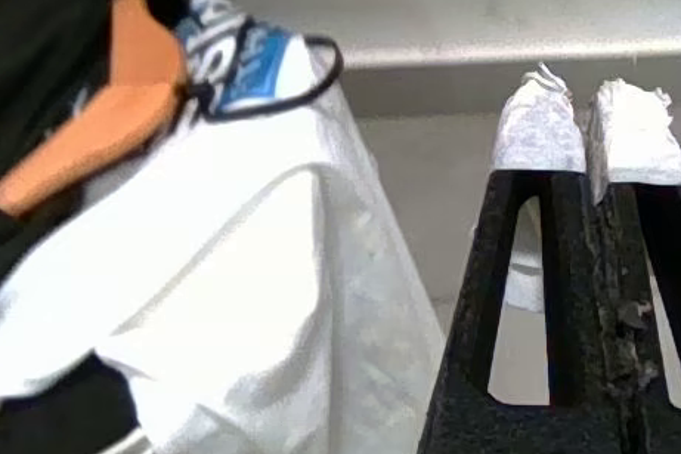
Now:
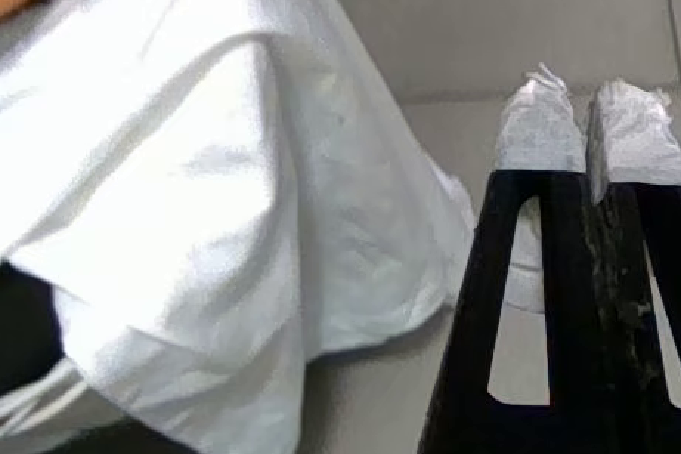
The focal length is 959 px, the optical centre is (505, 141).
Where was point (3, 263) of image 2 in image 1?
[91, 355]
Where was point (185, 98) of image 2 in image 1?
[254, 215]
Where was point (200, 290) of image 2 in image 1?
[253, 376]
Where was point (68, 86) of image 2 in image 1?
[161, 210]
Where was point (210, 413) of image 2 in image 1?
out of view
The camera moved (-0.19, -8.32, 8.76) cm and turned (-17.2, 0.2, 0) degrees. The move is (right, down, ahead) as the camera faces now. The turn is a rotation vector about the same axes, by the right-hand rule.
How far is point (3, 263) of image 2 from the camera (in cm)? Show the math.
Same point in image 1: (91, 355)
Lens distortion: small
Without the rotation = (91, 355) rotated by (17.2, -0.2, 0) degrees = (96, 64)
Parallax in y = 64 - 263 = -199 px
Pixels from centre = 64 - 141 = -77 px
Depth = (focal length × move down - pixels from centre × move ahead) / parallax = (959 × (-8.32) - (-77) × 8.76) / (-199) = (-7978.88 - (-674.52)) / (-199) = -7304.36 / (-199) = 36.7 cm
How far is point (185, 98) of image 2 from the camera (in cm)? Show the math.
Same point in image 1: (254, 215)
Lens distortion: small
Without the rotation = (254, 215) rotated by (17.2, -0.2, 0) degrees = (245, -77)
Parallax in y = -77 - 98 = -175 px
Pixels from centre = -77 - 141 = -218 px
Depth = (focal length × move down - pixels from centre × move ahead) / parallax = (959 × (-8.32) - (-218) × 8.76) / (-175) = (-7978.88 - (-1909.68)) / (-175) = -6069.2 / (-175) = 34.7 cm
